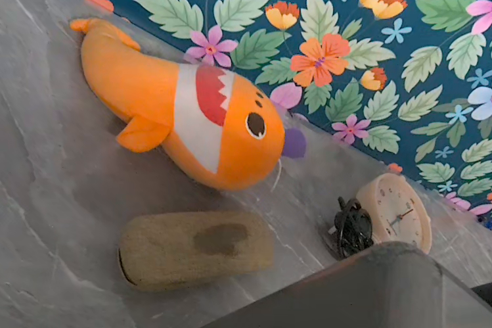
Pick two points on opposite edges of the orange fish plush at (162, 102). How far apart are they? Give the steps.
Real size ≈ 19.8 cm
Edges: (81, 65), (280, 156)
Size in pixels = sqrt((280 - 81)^2 + (156 - 65)^2) = 219 px
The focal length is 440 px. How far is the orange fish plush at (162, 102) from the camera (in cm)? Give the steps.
Distance from the camera = focal length * real size / size in pixels = 440 * 19.8 / 219 = 39.8 cm
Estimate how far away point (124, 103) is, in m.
0.394
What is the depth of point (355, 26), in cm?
52.5
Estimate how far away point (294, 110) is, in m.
0.637
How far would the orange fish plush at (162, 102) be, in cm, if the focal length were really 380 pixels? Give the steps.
Distance from the camera = focal length * real size / size in pixels = 380 * 19.8 / 219 = 34.4 cm
